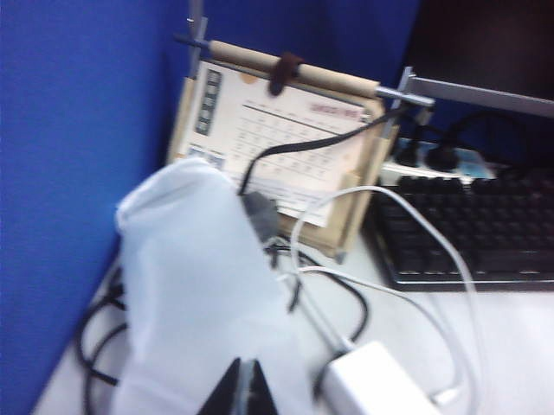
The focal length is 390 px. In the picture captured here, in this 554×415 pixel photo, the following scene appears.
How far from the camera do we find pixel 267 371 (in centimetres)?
22.3

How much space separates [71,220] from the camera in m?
0.25

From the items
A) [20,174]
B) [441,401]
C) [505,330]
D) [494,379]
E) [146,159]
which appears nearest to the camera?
[20,174]

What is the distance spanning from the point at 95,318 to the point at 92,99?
155 mm

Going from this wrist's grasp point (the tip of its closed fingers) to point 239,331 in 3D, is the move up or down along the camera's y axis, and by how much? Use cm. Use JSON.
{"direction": "down", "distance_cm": 3.5}

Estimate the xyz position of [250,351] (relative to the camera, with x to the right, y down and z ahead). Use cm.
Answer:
(-1.9, 8.2, 22.7)

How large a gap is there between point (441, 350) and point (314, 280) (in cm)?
11.4

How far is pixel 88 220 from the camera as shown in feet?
0.91

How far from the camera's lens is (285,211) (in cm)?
36.6

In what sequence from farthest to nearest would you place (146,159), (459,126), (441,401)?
(459,126) → (146,159) → (441,401)

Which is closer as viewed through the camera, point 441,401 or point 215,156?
point 441,401

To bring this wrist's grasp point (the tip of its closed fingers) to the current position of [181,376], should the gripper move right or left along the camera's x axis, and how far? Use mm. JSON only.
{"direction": "left", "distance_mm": 46}

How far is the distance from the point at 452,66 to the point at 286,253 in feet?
0.78

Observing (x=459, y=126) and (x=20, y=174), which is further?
(x=459, y=126)

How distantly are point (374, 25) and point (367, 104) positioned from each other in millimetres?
213

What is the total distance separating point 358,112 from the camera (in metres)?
0.34

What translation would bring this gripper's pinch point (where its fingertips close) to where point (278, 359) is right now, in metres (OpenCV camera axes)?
(0.006, 0.049, 0.132)

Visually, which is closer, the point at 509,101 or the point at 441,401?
the point at 441,401

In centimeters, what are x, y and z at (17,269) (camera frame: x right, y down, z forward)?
(-13.6, 3.1, 20.1)

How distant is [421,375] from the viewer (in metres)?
0.29

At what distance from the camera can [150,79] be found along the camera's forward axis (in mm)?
362

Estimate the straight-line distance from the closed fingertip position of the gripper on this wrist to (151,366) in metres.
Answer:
0.14

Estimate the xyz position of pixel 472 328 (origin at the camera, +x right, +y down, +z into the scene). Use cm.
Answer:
(15.7, 10.1, 33.0)

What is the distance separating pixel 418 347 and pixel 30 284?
0.877 ft

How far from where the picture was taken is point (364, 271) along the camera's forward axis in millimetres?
366

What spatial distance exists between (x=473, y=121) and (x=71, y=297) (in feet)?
1.71

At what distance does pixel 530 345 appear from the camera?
0.32m
